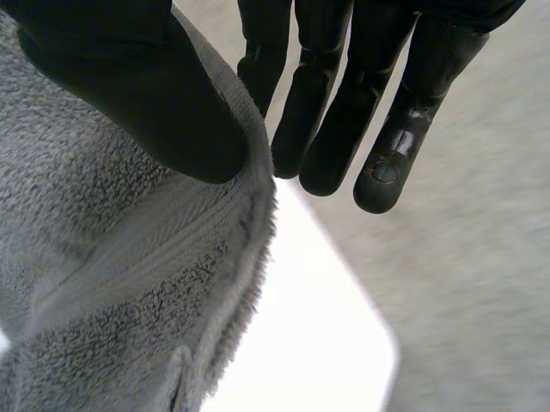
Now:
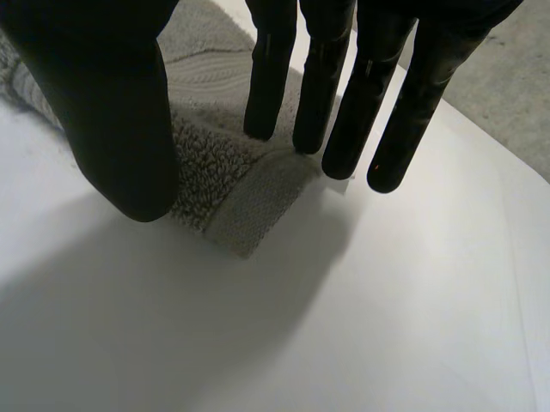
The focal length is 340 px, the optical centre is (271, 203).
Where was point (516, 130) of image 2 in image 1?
[401, 263]
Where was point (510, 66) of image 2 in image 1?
[398, 218]
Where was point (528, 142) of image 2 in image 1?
[408, 274]
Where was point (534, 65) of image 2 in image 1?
[413, 222]
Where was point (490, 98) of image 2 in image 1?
[384, 236]
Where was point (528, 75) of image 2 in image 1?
[409, 227]
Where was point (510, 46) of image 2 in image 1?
[398, 204]
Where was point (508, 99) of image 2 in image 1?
[396, 240]
